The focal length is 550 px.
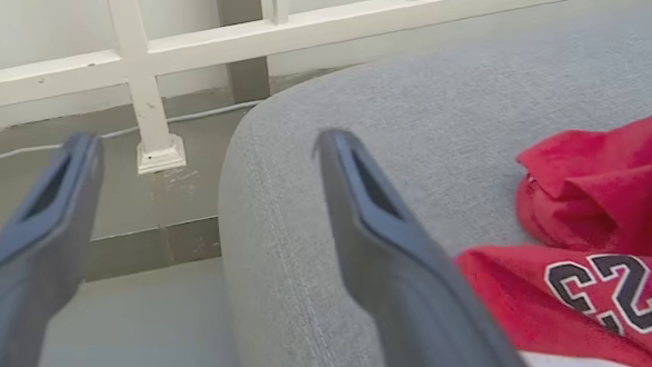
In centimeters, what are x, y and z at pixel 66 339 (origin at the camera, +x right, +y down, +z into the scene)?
(-30.6, 19.1, 63.0)

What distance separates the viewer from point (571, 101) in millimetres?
361

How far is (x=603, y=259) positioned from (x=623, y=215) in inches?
1.20

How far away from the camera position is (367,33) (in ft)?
2.388

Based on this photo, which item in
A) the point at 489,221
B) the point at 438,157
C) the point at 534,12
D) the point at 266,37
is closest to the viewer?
the point at 489,221

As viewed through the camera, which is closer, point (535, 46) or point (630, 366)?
point (630, 366)

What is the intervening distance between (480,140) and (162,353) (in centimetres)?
44.8

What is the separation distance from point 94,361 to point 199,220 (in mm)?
202

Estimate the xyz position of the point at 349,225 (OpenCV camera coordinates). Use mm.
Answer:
(3, 7, 93)

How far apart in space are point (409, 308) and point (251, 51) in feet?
2.140

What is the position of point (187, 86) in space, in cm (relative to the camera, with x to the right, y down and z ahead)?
(-24.1, -16.9, 93.7)

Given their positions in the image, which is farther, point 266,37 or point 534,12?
point 534,12

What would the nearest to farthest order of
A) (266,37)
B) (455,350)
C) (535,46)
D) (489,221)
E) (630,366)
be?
(455,350) < (630,366) < (489,221) < (535,46) < (266,37)

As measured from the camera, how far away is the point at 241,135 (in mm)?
436

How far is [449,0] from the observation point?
0.733m

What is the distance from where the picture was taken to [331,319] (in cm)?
28.4

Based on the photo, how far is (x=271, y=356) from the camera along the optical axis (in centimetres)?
30.8

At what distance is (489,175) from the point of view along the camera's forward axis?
322 mm

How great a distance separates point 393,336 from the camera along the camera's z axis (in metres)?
0.083

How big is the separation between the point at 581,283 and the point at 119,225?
22.43 inches

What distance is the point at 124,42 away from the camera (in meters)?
0.638

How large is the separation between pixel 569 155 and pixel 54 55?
2.692 ft
